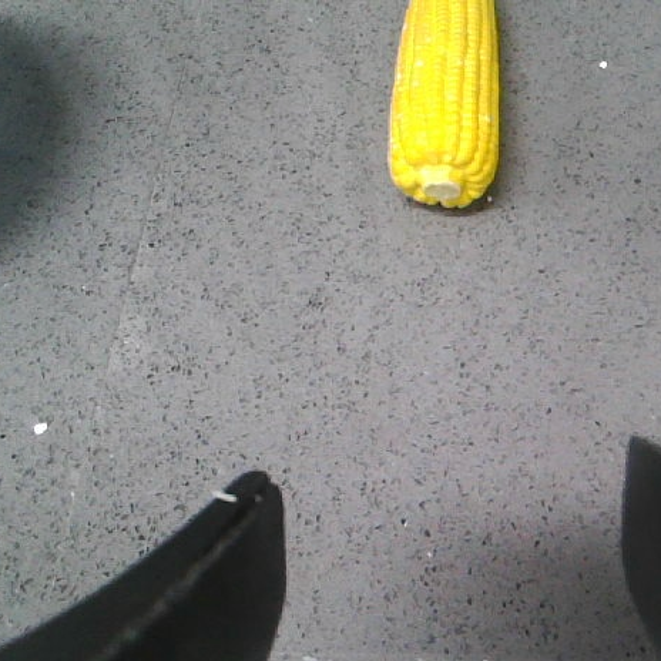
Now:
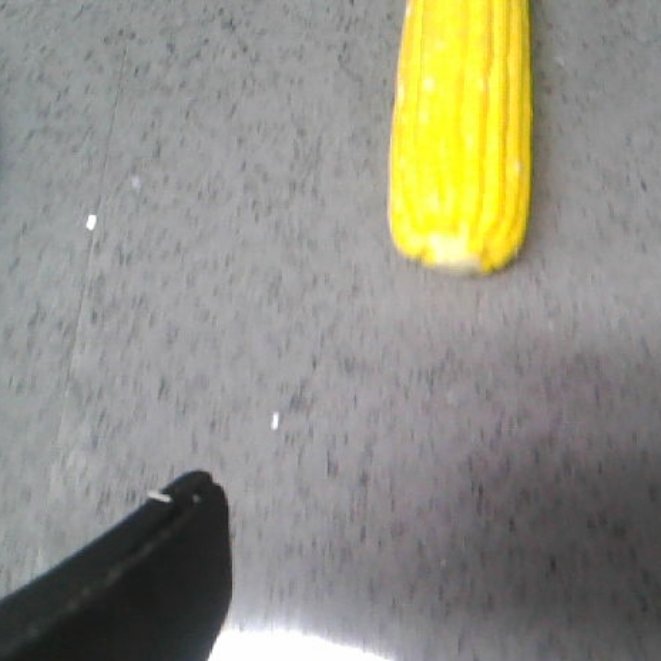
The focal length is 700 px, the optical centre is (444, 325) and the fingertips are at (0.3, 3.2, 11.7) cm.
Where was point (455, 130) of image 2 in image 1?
[439, 92]
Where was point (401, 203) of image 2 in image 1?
[397, 143]
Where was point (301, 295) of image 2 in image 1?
[317, 230]
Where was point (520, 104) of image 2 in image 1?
[490, 79]
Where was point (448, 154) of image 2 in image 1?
[433, 107]
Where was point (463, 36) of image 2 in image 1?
[446, 32]
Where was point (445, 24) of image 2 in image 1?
[432, 26]
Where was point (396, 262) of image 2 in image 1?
[394, 205]
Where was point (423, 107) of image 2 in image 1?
[415, 77]
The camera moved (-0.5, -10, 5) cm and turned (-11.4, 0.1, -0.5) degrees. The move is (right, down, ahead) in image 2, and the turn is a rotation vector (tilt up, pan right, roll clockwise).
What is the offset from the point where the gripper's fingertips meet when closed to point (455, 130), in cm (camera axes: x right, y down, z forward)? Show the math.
Same point in image 1: (439, 92)
Lens distortion: small
Without the rotation = (439, 92) rotated by (11.4, -0.1, 0.5) degrees = (440, -76)
Shift in y = -76 − 130 = -206 px
Pixels from centre = -76 − 325 = -401 px
Depth = (focal length × move down − pixels from centre × move ahead) / shift = (700 × (-10) − (-401) × 5) / (-206) = (-7000 − (-2005)) / (-206) = -4995 / (-206) = 24.2 cm
Right of the camera = (x − centre x) × depth / focal length = (455 − 444) × 24.2 / 700 = 0.4 cm
Down from the camera = (y − centre y) × depth / focal length = (130 − 325) × 24.2 / 700 = -6.7 cm
From the fingertips = (right, down, depth) − fingertips = (0.4, -6.7, 24.2) − (0.3, 3.2, 11.7) = (0.1, -9.9, 12.5) cm
Between the fingers? no
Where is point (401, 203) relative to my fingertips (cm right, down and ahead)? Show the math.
Same point in image 1: (397, 143)
Lens distortion: small
Without the rotation = (397, 143) rotated by (11.4, -0.1, 0.5) degrees = (394, -17)
Shift in y = -17 − 203 = -220 px
Pixels from centre = -17 − 325 = -342 px
Depth = (focal length × move down − pixels from centre × move ahead) / shift = (700 × (-10) − (-342) × 5) / (-220) = (-7000 − (-1710)) / (-220) = -5290 / (-220) = 24.0 cm
Right of the camera = (x − centre x) × depth / focal length = (401 − 444) × 24.0 / 700 = -1.5 cm
Down from the camera = (y − centre y) × depth / focal length = (203 − 325) × 24.0 / 700 = -4.2 cm
From the fingertips = (right, down, depth) − fingertips = (-1.5, -4.2, 24.0) − (0.3, 3.2, 11.7) = (-1.8, -7.4, 12.3) cm
Between the fingers? no
